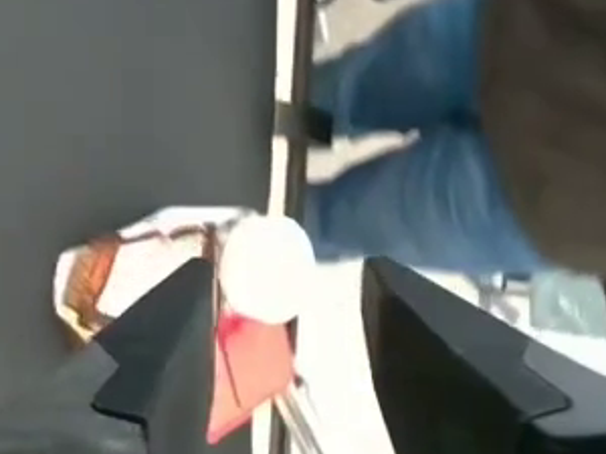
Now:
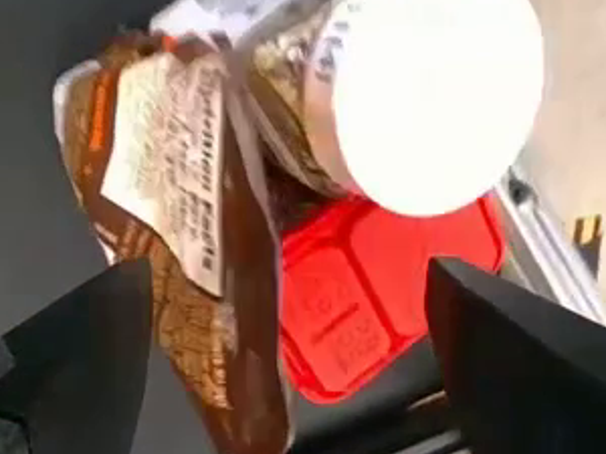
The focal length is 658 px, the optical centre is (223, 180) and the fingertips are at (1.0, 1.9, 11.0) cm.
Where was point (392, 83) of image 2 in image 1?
[255, 261]
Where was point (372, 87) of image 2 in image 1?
[248, 261]
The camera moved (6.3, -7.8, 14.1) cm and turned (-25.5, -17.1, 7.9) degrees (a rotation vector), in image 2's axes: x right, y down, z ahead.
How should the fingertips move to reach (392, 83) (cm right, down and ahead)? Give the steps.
Match in image 1: (255, 261)
Lens distortion: small
With the camera's turn undone = (255, 261) rotated by (25.5, 17.1, -7.9) degrees = (461, -67)
Shift in y = -67 − 83 = -150 px
Pixels from centre = -67 − 180 = -247 px
Depth = (focal length × move down − pixels from centre × move ahead) ÷ shift = (658 × (-7.8) − (-247) × 14.1) ÷ (-150) = (-5132.4 − (-3482.7)) ÷ (-150) = -1649.7 ÷ (-150) = 11.0 cm
Right of the camera = (x − centre x) × depth ÷ focal length = (392 − 223) × 11.0 ÷ 658 = 2.8 cm
Down from the camera = (y − centre y) × depth ÷ focal length = (83 − 180) × 11.0 ÷ 658 = -1.6 cm
Offset = (right, down, depth) − fingertips = (2.8, -1.6, 11.0) − (1.0, 1.9, 11.0) = (1.8, -3.5, 0.0) cm
Between the fingers? no
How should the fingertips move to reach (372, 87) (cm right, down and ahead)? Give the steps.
Match in image 1: (248, 261)
Lens distortion: small
With the camera's turn undone = (248, 261) rotated by (25.5, 17.1, -7.9) degrees = (453, -66)
Shift in y = -66 − 87 = -153 px
Pixels from centre = -66 − 180 = -246 px
Depth = (focal length × move down − pixels from centre × move ahead) ÷ shift = (658 × (-7.8) − (-246) × 14.1) ÷ (-153) = (-5132.4 − (-3468.6)) ÷ (-153) = -1663.8 ÷ (-153) = 10.9 cm
Right of the camera = (x − centre x) × depth ÷ focal length = (372 − 223) × 10.9 ÷ 658 = 2.5 cm
Down from the camera = (y − centre y) × depth ÷ focal length = (87 − 180) × 10.9 ÷ 658 = -1.5 cm
Offset = (right, down, depth) − fingertips = (2.5, -1.5, 10.9) − (1.0, 1.9, 11.0) = (1.5, -3.4, -0.1) cm
Between the fingers? no
